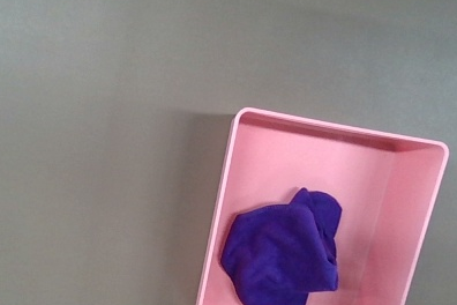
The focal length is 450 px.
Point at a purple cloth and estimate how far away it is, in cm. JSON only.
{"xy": [277, 258], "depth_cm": 58.3}
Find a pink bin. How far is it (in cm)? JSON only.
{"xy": [382, 176], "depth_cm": 59.5}
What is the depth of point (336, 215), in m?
0.588
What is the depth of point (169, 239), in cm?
61.9
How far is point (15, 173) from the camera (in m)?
0.604
